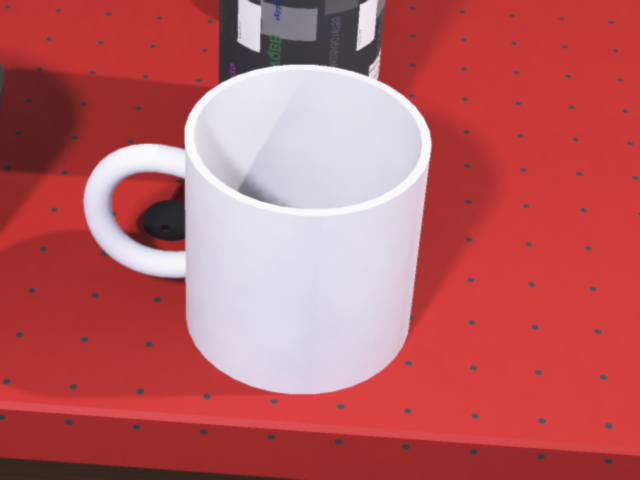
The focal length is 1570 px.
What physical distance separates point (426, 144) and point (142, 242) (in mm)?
138

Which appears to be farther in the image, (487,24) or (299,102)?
(487,24)

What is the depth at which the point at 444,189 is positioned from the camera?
2.150 ft

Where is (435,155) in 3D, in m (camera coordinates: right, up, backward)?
(0.049, 0.036, -0.672)

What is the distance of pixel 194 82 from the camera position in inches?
27.69

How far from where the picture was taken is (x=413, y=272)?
56.5cm

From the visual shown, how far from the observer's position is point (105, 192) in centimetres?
55.5

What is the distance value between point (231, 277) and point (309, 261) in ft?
0.103

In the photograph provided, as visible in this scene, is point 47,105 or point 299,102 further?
point 47,105

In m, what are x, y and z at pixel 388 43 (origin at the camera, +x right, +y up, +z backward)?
(0.032, 0.092, -0.734)

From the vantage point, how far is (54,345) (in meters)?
0.576

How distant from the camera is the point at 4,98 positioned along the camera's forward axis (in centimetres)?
68.7

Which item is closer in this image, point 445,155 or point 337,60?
point 337,60

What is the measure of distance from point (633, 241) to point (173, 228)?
18.6cm

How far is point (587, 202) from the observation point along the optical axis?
0.654 meters

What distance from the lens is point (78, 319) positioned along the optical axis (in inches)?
23.09

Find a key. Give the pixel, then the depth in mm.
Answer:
[167, 218], 628 mm

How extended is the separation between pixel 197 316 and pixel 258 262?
0.173ft
